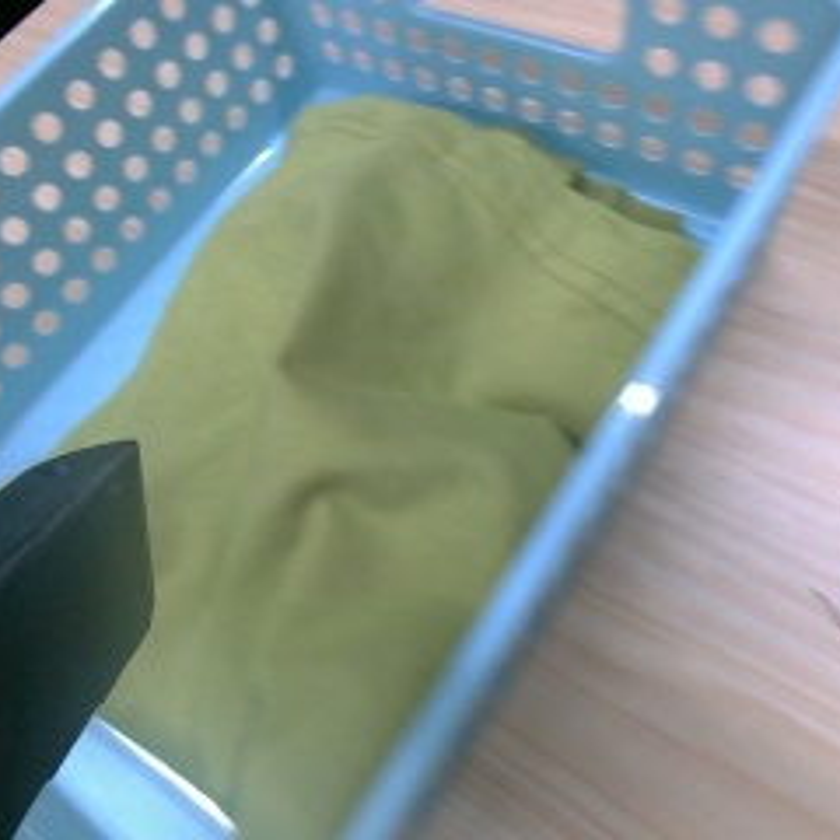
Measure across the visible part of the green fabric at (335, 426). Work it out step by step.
Physical size ≈ 20.9 cm
Edge pixels: (138, 739), (517, 138)
Size in the image = √((517 − 138)² + (739 − 138)²) = 711 px
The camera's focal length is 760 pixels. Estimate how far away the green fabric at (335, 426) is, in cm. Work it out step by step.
Depth = focal length × physical size ÷ size in the image = 760 × 20.9 ÷ 711 = 22.3 cm
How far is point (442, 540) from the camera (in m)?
0.178
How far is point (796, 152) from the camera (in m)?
0.156
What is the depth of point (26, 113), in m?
0.227
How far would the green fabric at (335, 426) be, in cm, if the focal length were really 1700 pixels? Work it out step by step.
Depth = focal length × physical size ÷ size in the image = 1700 × 20.9 ÷ 711 = 50.0 cm
